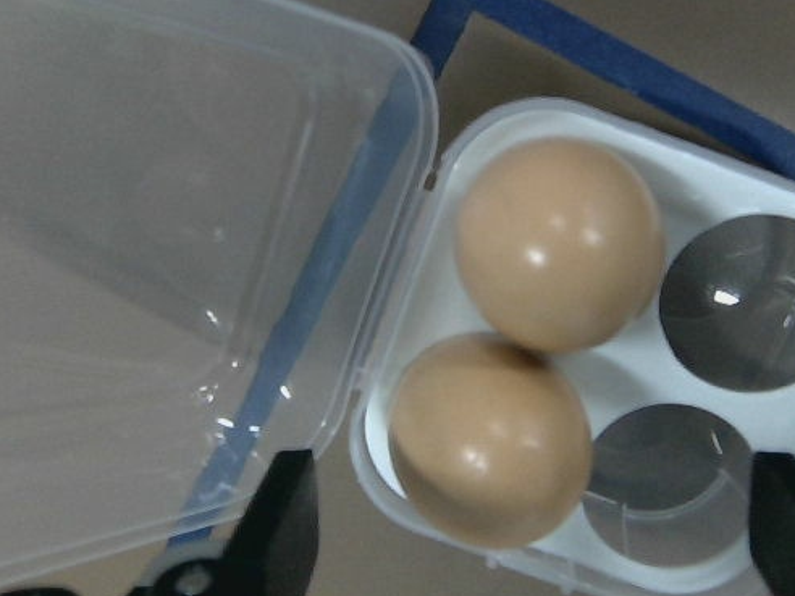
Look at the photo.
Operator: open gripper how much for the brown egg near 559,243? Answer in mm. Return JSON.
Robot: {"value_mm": 39}
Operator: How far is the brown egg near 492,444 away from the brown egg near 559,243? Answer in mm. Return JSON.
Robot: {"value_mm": 42}
